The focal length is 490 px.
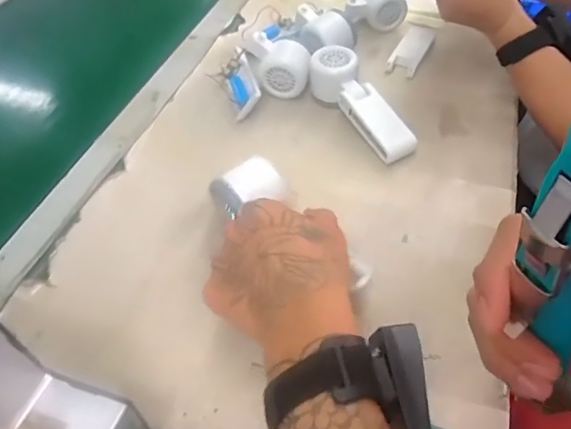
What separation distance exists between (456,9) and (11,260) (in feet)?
1.68

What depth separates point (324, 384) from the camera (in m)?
0.26

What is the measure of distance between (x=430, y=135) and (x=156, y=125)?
306 mm

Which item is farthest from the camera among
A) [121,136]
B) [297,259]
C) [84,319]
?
[121,136]

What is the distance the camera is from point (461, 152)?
0.52 meters

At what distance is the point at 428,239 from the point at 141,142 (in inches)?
12.39

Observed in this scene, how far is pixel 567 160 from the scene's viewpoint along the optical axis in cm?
14.9

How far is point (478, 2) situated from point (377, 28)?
16.7cm

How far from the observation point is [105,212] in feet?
1.58

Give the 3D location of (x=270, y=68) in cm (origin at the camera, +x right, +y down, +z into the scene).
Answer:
(-1.6, -16.7, 54.8)

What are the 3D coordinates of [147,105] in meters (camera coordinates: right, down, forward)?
(-0.158, -0.130, 0.584)

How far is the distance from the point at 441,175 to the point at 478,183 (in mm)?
38

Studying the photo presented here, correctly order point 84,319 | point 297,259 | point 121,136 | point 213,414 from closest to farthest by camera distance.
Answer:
1. point 297,259
2. point 213,414
3. point 84,319
4. point 121,136

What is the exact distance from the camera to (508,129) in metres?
0.54

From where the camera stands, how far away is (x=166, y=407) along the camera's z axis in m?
0.38

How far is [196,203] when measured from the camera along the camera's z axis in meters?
0.48

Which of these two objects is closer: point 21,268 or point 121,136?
point 21,268

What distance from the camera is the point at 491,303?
0.671 ft

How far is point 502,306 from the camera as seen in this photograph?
0.20 meters

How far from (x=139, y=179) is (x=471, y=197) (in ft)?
1.09

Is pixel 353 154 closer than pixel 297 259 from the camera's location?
No

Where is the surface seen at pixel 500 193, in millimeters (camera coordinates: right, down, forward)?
(219, -22, 477)

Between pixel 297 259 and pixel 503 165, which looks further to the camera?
pixel 503 165
